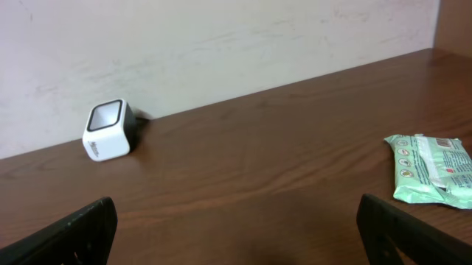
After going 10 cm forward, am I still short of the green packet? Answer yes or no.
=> Yes.
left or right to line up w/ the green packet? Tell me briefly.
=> Right, as far as I can tell.
